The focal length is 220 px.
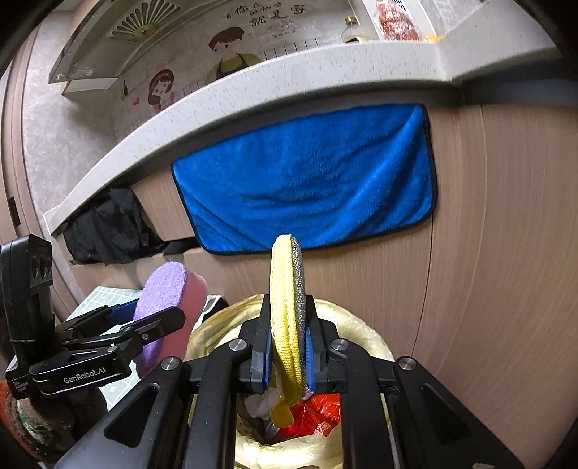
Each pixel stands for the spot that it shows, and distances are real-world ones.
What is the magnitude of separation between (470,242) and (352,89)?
24.1cm

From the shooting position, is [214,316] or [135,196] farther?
[135,196]

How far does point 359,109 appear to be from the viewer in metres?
0.212

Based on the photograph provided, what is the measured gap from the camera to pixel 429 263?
0.282 metres

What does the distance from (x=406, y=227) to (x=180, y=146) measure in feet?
1.123

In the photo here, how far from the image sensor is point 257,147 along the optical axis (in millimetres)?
257

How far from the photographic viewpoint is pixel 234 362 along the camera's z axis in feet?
0.233

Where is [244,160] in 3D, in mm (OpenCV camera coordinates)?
(-55, -108, 268)

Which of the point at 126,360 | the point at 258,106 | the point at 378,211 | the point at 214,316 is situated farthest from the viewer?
the point at 214,316

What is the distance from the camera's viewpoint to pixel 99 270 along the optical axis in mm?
545

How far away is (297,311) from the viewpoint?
0.091m

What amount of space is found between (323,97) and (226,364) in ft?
0.895

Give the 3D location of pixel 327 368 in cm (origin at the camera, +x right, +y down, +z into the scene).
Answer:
(1.5, 4.5, 7.1)

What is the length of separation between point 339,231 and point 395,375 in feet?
0.748

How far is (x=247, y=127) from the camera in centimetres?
26.0

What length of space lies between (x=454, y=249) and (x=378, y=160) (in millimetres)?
175

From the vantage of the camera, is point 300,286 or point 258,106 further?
point 258,106

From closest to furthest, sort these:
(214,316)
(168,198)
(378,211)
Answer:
(378,211) < (214,316) < (168,198)

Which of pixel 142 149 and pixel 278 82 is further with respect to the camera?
pixel 142 149

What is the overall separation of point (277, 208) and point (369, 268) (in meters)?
0.156

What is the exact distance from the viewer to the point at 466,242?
0.229 metres

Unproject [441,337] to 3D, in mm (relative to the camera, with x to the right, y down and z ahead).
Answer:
(290, 175, 317)

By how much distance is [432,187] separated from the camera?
0.745 ft
